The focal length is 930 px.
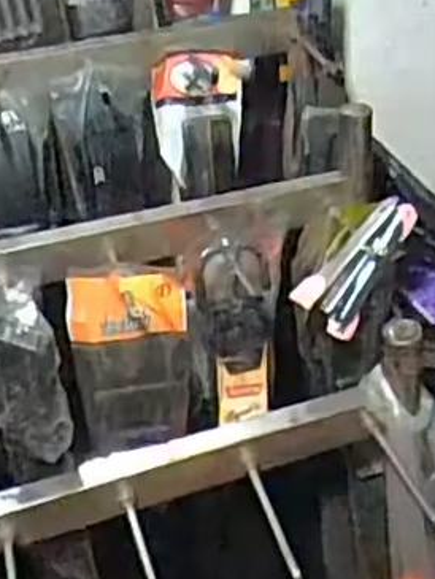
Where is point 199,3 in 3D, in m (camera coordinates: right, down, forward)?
(-0.014, -0.220, 0.700)

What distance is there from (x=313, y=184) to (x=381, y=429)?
168mm

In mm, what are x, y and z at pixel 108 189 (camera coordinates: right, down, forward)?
(-79, -74, 674)

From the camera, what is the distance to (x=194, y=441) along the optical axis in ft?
1.78

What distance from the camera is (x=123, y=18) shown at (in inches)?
26.10

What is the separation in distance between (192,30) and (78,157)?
0.404 ft

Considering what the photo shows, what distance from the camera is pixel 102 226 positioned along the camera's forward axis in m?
0.59

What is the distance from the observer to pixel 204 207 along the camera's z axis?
0.61 metres

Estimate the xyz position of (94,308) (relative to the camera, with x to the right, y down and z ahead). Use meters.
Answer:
(-0.072, 0.010, 0.549)

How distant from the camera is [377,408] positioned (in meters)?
0.55

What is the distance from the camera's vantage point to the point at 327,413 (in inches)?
21.85

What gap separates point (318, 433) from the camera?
0.56 metres

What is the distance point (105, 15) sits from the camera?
26.12 inches

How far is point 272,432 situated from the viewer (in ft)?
1.80
